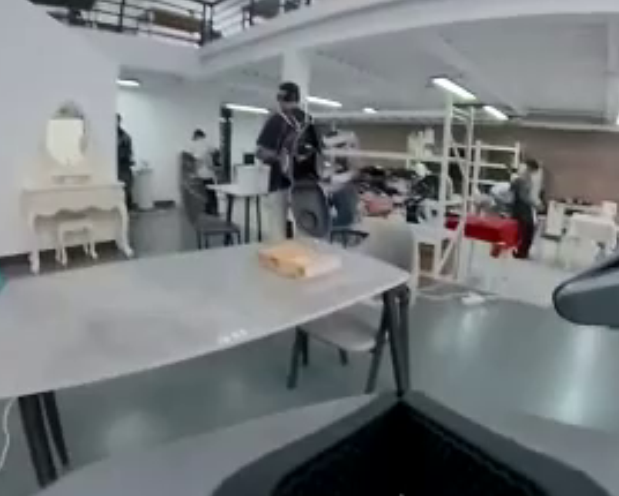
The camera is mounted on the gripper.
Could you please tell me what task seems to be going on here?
No clear task can be made out, though a person in dark clothes is standing beyond the table.

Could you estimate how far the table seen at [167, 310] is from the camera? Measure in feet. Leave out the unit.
2.8

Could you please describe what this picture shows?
A large indoor workspace with a grey table in the foreground and several people among furniture and shelving in the background.

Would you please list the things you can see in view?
A grey table with an orange-brown item on it, chairs, a white vanity with a mirror and stool, white racks, a red-covered surface, ceiling lights and several people.

